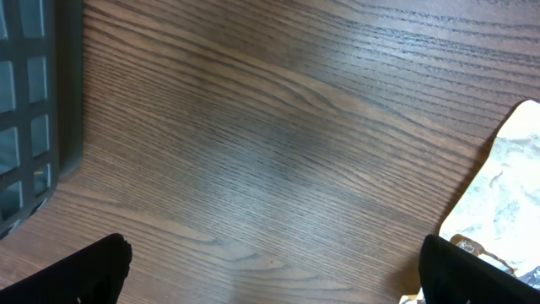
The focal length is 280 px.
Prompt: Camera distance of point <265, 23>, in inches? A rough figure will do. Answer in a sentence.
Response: The camera is separated from point <265, 23> by 7 inches.

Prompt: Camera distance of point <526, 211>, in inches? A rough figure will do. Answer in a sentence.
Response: The camera is separated from point <526, 211> by 7 inches.

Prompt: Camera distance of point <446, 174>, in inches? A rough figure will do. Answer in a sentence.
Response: The camera is separated from point <446, 174> by 8 inches.

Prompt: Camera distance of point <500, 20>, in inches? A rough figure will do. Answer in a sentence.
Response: The camera is separated from point <500, 20> by 6 inches.

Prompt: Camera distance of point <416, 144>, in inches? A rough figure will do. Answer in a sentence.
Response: The camera is separated from point <416, 144> by 7 inches.

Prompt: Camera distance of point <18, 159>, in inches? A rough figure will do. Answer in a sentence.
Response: The camera is separated from point <18, 159> by 6 inches.

